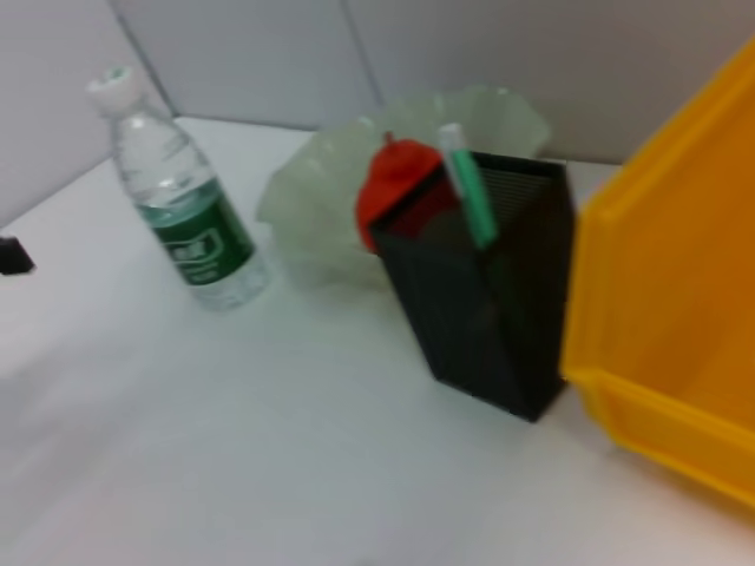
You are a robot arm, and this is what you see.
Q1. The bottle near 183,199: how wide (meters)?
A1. 0.058

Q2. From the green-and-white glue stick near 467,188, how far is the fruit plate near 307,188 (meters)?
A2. 0.233

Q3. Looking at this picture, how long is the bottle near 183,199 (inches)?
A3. 7.2

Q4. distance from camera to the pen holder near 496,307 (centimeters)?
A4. 31.9

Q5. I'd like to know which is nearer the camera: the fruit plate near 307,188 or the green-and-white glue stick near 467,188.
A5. green-and-white glue stick

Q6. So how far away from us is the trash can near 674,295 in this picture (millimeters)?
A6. 330

